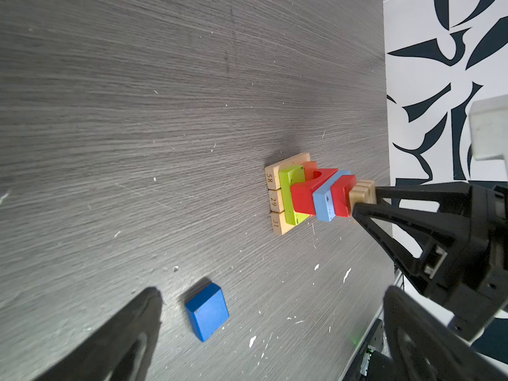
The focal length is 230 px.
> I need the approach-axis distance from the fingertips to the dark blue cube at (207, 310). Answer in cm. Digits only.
6.1
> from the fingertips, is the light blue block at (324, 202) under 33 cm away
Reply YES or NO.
YES.
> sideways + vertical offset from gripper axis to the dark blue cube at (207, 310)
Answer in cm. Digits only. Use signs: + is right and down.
-5.0, 9.7
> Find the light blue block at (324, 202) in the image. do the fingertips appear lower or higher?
Lower.
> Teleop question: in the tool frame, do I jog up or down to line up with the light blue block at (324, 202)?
down
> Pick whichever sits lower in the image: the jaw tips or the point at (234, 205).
The jaw tips.
